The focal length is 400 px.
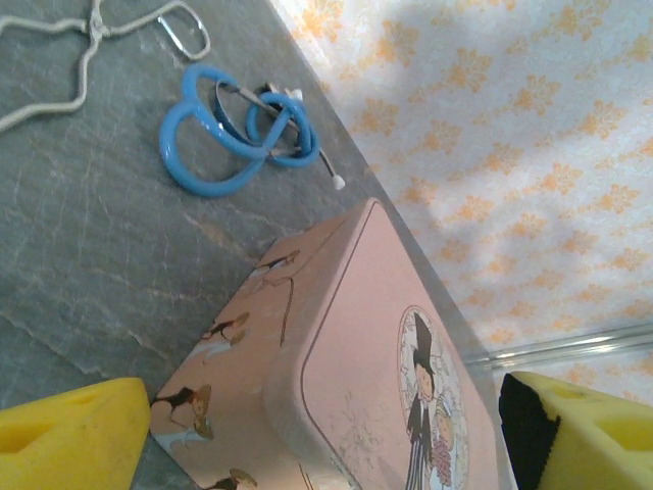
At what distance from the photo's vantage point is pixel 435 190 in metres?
0.618

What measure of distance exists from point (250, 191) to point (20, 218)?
0.522 ft

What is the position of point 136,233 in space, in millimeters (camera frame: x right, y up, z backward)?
(-95, 6, -204)

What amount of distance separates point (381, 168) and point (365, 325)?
435 millimetres

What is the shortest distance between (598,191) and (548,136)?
0.428ft

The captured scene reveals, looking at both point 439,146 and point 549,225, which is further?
point 549,225

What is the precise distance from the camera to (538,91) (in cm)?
49.8

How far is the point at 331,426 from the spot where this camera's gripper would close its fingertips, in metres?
0.064

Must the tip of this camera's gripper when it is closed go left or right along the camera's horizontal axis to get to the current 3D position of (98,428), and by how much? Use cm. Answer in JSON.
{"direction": "left", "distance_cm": 4.3}

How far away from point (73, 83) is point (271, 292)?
0.146 metres

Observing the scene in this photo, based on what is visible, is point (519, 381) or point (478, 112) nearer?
point (519, 381)

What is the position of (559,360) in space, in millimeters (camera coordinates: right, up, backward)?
(493, -238, -824)

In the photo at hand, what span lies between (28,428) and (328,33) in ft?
1.649

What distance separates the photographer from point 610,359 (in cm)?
77.6

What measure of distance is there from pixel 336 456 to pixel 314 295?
0.068 meters

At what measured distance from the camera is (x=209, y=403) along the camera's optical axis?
15.9 cm

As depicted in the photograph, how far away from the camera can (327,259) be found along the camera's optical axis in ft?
0.707

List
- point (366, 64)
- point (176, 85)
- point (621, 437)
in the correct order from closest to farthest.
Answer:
point (621, 437), point (176, 85), point (366, 64)

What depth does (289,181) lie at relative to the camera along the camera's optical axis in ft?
1.170

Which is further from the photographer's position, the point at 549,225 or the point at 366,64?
the point at 549,225

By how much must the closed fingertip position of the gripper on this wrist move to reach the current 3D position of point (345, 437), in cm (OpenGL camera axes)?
(0.8, -3.9, -6.1)

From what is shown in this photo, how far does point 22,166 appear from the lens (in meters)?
0.167

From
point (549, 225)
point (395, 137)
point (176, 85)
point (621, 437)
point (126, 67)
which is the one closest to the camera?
point (621, 437)

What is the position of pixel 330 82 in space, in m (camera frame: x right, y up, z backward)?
(0.011, 0.212, -0.518)

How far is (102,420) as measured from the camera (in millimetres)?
76

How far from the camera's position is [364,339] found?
194mm

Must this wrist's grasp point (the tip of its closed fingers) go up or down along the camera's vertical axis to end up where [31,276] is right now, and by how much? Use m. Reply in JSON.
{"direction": "up", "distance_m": 0.023}
